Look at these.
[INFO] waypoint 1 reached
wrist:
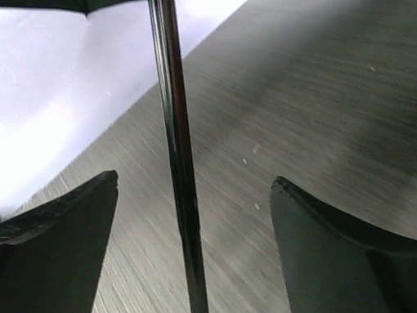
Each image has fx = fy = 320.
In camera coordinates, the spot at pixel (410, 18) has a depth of 13.5 inches.
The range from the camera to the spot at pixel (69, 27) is 17.9 inches.
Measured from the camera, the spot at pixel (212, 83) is 17.1 inches away.
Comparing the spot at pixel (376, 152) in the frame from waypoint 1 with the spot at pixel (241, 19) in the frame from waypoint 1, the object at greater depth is the spot at pixel (241, 19) in the frame from waypoint 1.
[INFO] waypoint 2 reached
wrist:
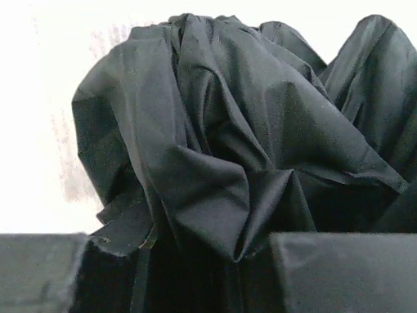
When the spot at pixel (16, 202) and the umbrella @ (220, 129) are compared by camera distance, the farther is the spot at pixel (16, 202).
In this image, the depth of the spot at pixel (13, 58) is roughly 5.6 inches.
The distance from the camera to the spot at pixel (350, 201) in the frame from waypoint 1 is 10.1 inches.
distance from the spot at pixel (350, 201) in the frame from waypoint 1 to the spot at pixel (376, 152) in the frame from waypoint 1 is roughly 2.0 inches
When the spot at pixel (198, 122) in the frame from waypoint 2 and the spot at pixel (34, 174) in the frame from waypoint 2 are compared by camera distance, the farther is the spot at pixel (34, 174) in the frame from waypoint 2.
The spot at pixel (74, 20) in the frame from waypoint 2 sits 6.0 inches from the camera.
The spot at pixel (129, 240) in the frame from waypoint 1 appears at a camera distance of 13.2 inches.
